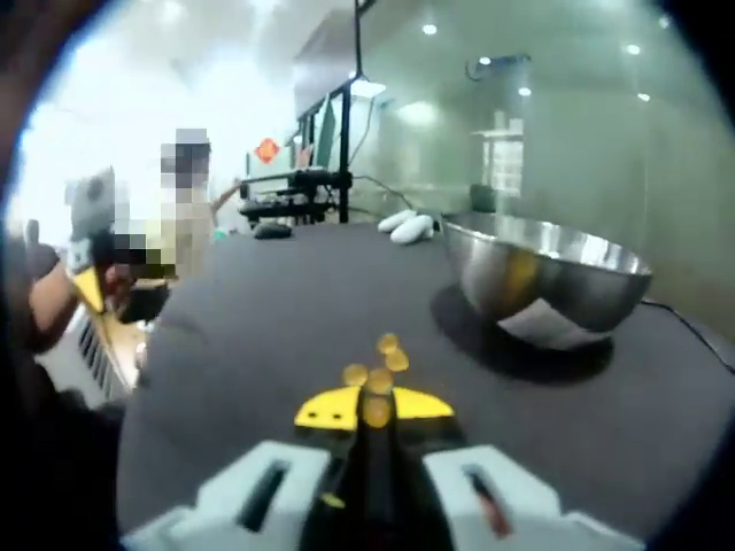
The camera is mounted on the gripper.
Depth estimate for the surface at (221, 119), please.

Depth: 235.6cm.

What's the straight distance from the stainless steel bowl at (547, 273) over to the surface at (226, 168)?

Roughly 392.0cm in a straight line.

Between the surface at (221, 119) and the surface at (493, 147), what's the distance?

369.8cm

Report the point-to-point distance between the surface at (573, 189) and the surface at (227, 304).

Approximately 65.7cm.

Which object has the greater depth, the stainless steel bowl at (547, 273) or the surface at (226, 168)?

The surface at (226, 168) lies farther out.

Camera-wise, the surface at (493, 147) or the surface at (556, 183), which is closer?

Going with the surface at (556, 183).

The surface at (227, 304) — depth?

I'd estimate 22.5cm.

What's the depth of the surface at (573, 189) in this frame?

Around 37.9cm.

